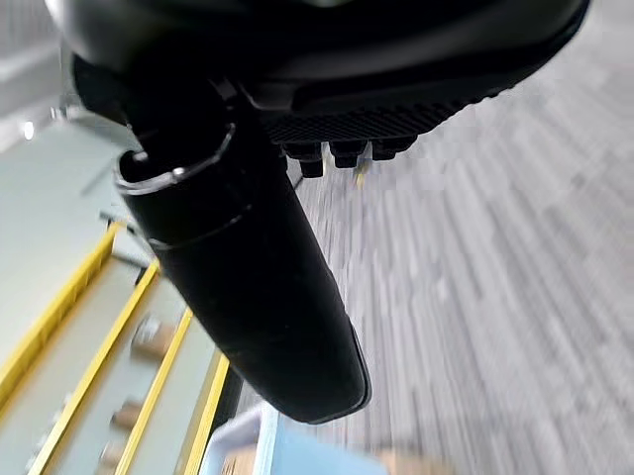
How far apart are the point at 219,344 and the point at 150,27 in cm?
6.2

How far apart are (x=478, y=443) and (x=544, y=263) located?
41.8cm

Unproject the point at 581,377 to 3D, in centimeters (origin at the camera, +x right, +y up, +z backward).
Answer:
(47.1, -23.2, -53.2)

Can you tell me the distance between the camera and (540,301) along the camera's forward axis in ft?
2.143

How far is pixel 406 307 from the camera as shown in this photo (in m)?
0.997

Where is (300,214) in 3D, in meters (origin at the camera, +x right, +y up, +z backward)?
(-0.004, 0.008, -0.068)

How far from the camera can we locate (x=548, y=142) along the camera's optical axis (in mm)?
808

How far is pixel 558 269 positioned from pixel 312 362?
2.543 feet

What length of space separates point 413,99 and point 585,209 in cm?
82.0

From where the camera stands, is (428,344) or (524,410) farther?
(428,344)

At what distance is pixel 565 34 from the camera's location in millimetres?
51

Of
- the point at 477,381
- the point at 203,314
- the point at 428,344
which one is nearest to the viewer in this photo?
the point at 203,314

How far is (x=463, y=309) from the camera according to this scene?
0.812m

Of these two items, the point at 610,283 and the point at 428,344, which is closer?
the point at 610,283

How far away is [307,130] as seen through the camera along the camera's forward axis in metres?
0.078

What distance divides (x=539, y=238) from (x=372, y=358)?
2.012 ft

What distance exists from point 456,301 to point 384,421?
0.402m

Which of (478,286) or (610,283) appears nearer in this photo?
(610,283)

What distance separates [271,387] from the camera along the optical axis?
3.05 inches

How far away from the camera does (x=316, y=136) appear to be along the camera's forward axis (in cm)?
8.2

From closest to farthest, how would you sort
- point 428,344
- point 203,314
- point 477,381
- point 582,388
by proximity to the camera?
point 203,314 < point 582,388 < point 477,381 < point 428,344

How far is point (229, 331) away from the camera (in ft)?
0.220

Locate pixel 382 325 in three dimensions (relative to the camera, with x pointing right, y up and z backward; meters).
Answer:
(0.235, -0.276, -1.063)
